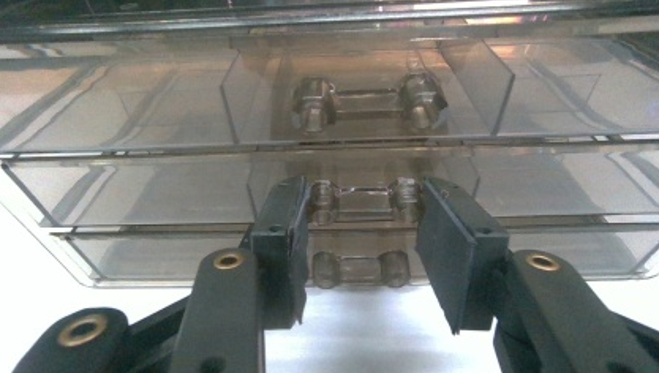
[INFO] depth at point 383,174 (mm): 87
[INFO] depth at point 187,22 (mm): 63
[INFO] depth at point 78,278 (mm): 136
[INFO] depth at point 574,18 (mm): 62
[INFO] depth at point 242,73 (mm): 69
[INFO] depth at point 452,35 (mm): 64
